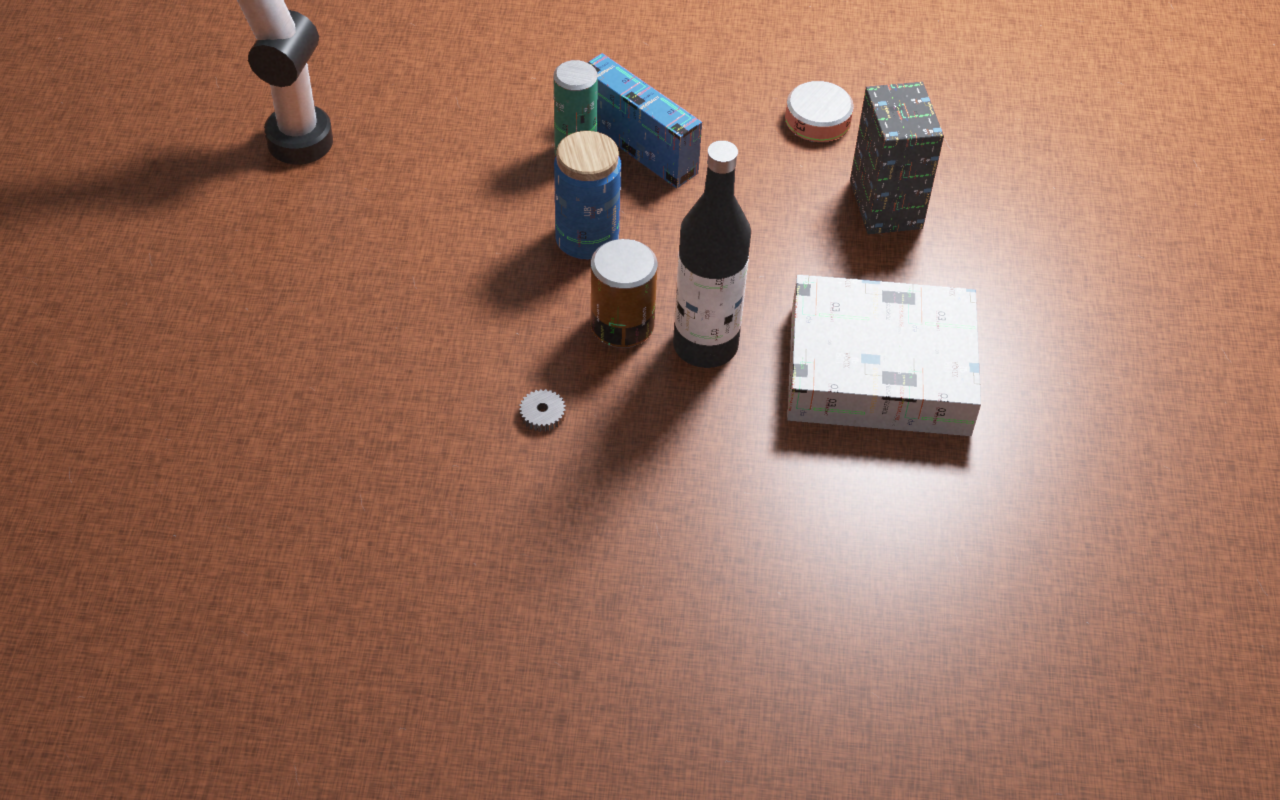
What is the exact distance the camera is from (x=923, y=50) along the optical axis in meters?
2.288

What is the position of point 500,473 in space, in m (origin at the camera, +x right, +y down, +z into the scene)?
(-0.151, 0.079, 1.837)

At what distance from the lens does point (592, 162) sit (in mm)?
1930

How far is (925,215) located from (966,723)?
2.201 ft

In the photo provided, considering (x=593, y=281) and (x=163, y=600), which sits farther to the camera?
(x=593, y=281)

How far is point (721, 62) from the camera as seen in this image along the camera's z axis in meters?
2.262

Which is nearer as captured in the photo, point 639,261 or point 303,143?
point 639,261

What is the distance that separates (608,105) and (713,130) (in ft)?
0.487

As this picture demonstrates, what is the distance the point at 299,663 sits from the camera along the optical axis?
1.688m

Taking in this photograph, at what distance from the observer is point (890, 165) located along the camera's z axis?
1984 mm

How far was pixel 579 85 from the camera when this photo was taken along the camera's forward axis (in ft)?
6.652

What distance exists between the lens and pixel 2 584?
173.5 cm

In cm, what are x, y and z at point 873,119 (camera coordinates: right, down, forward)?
(27.4, -32.9, 199.0)

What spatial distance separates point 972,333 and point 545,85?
2.234 feet

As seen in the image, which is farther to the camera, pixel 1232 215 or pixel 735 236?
pixel 1232 215

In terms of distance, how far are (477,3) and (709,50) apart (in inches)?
12.89

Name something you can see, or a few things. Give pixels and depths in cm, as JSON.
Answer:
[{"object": "box", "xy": [646, 123], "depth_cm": 208.0}, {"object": "bottle", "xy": [712, 267], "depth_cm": 180.4}]

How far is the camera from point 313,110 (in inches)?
82.59
